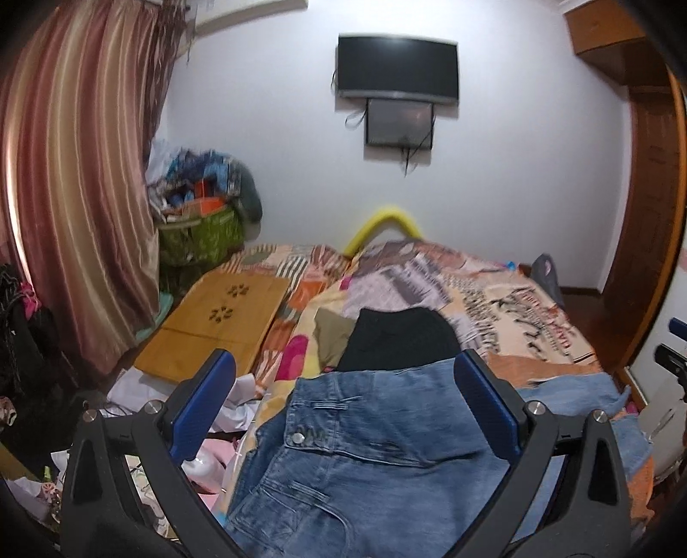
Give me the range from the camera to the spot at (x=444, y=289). about 760 millimetres
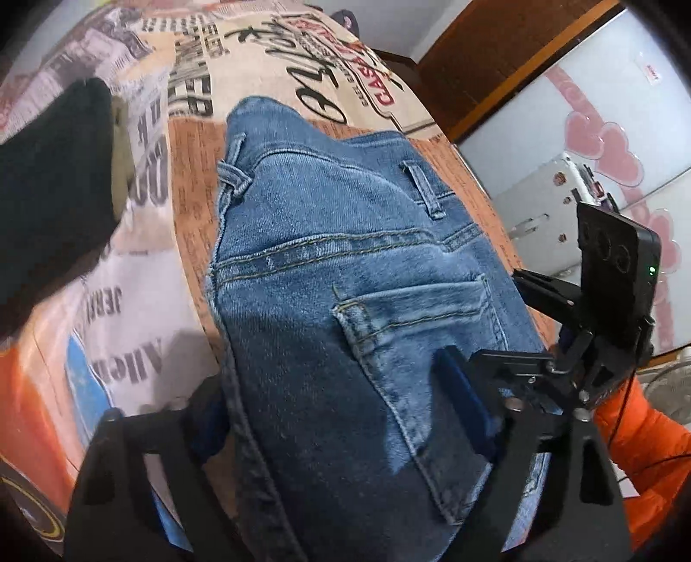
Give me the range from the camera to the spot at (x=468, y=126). about 1077 millimetres
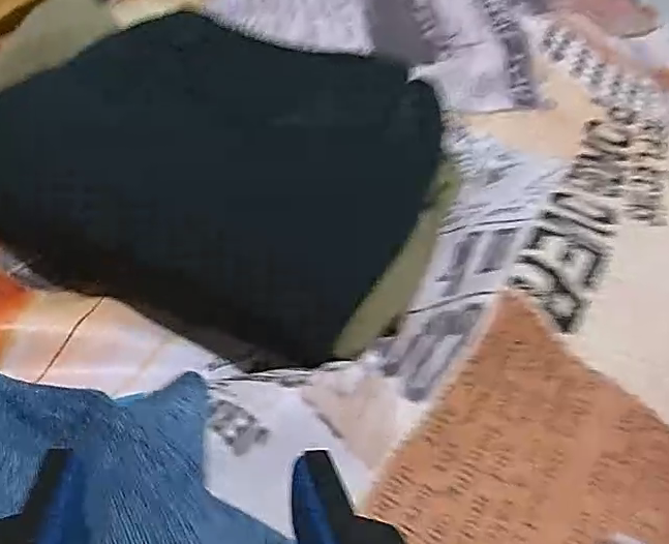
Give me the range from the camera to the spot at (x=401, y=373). about 248 millimetres
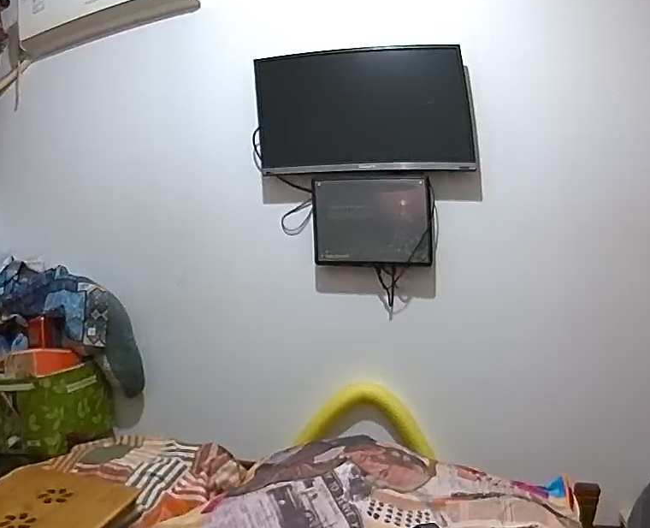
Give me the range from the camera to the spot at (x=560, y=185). about 1689 millimetres
